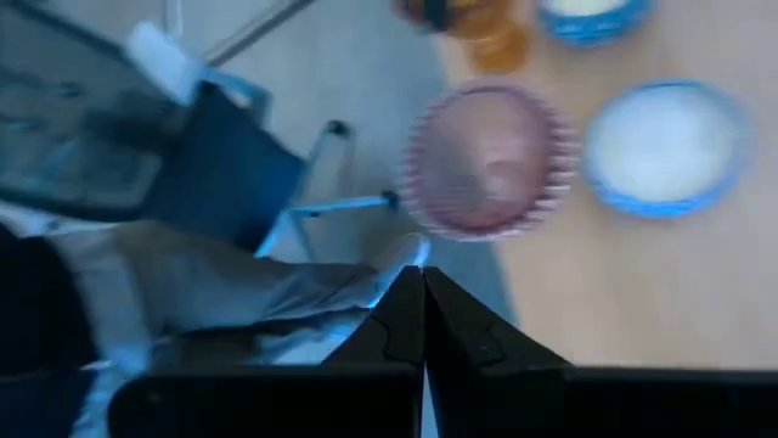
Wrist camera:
Operator: Relative to the gripper's current aim, how far over and up or down is the blue-patterned holder at (590,31)?
(A) 9.7 cm right, 7.6 cm up (B) 9.7 cm left, 7.6 cm down (C) 9.7 cm left, 7.6 cm up (D) 9.7 cm right, 7.6 cm down
Robot: (A) 9.7 cm right, 7.6 cm up
Operator: How far past the fingertips, in the pointing direction, is the pale patterned holder at (490,158)?
(A) 2.3 cm (B) 4.1 cm (C) 7.2 cm (D) 12.6 cm
Robot: (C) 7.2 cm
Operator: Tell me how much farther the gripper must advance to line up with the blue-patterned holder at (590,31).
(A) 28.8 cm (B) 13.3 cm
Robot: (B) 13.3 cm
